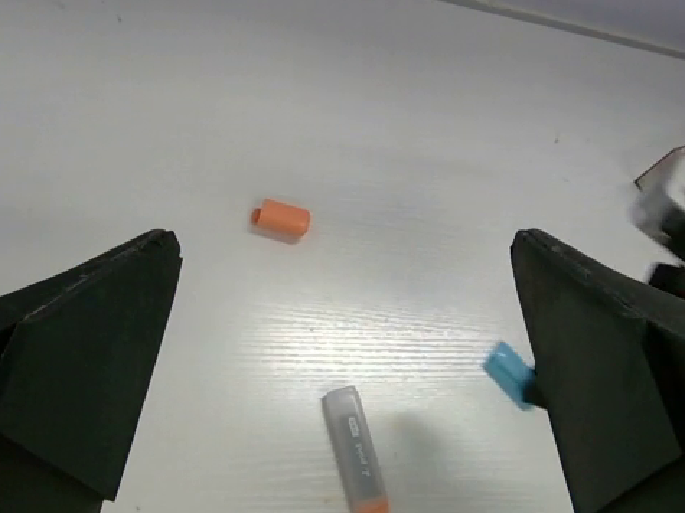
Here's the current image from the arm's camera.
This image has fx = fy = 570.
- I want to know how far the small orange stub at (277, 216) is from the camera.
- 44.5 centimetres.
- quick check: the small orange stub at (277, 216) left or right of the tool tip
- Left.
